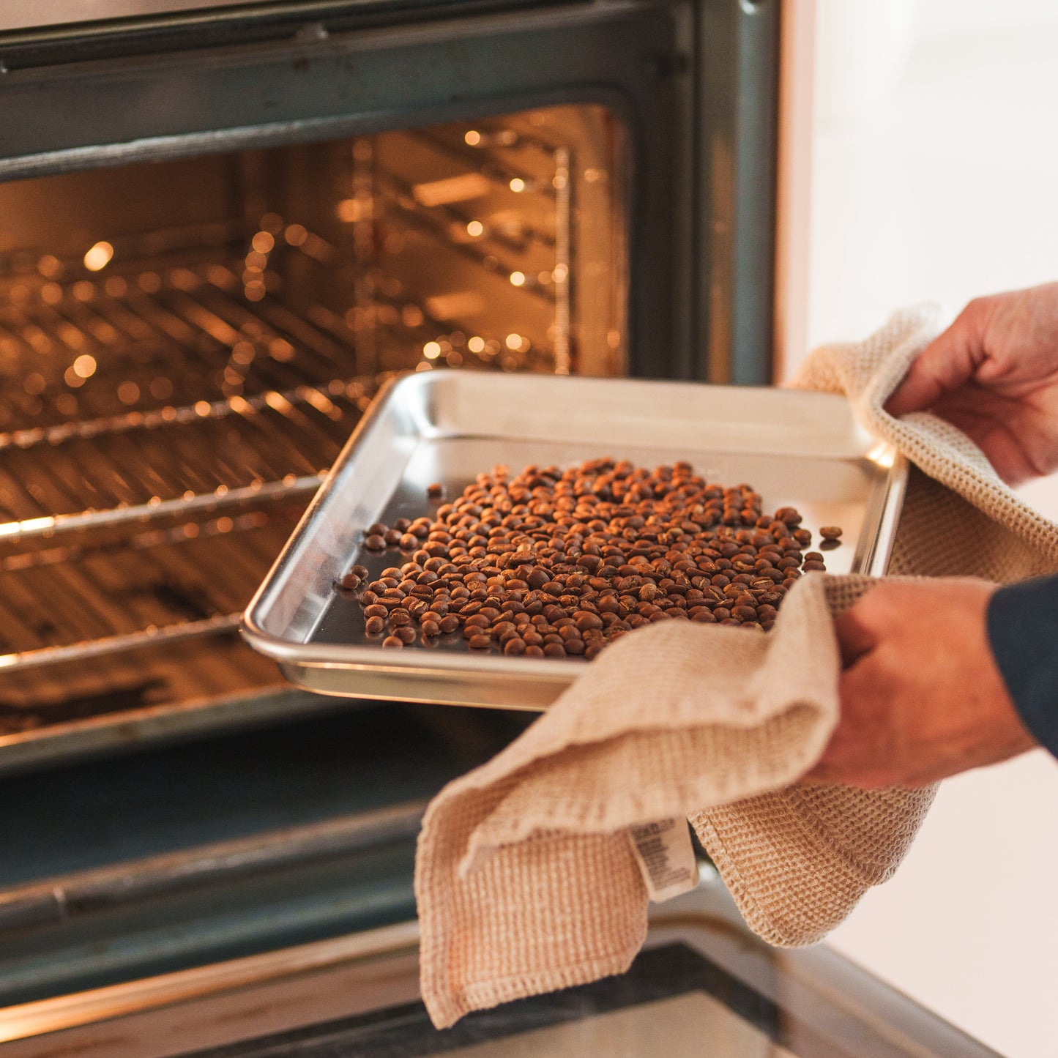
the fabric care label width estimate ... 1.2 inches
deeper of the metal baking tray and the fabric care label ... The metal baking tray
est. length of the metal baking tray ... 12.6 inches
